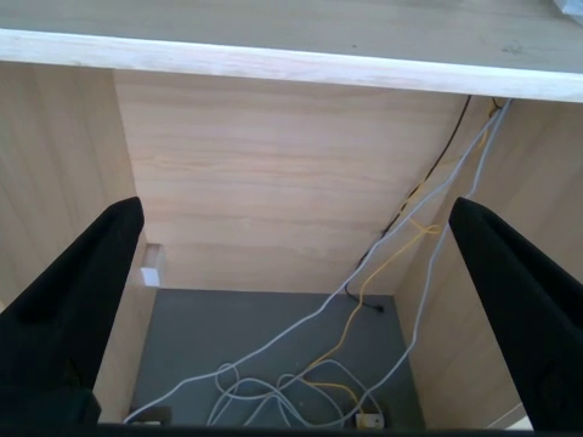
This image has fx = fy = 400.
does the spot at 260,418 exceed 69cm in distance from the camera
yes
